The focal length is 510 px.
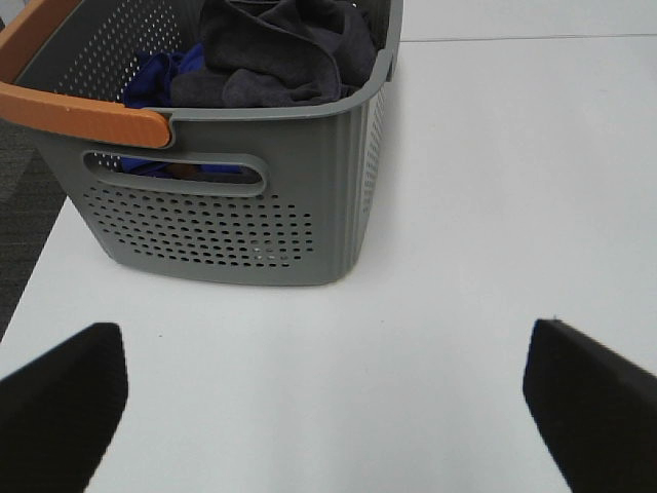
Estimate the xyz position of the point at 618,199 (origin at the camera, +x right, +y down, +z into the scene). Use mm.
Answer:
(279, -23, 489)

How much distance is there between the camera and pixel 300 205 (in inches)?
13.78

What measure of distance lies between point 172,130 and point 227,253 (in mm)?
128

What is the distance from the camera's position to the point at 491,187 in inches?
19.92

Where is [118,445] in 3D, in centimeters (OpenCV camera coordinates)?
(-14.3, 15.2, 35.2)

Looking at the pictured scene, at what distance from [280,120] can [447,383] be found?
22.6 cm

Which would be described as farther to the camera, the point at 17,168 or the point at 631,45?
the point at 17,168

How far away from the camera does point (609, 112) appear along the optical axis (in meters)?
0.578

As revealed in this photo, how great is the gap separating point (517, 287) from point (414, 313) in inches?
3.64

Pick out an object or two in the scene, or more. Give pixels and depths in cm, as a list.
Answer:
- dark charcoal towel [282,46]: 44.9 cm
- orange handle [77,108]: 29.2 cm
- grey perforated basket [237,220]: 36.3 cm
- blue cloth [159,77]: 51.8 cm

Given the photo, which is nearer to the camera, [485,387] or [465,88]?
[485,387]

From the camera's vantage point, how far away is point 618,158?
527mm

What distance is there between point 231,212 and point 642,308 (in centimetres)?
33.3

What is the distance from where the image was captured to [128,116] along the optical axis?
0.289m

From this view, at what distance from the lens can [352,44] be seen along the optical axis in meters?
0.500

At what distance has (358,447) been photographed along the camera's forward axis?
0.346m

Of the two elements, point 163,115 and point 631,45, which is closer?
point 163,115

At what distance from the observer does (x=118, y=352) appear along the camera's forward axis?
0.117 meters
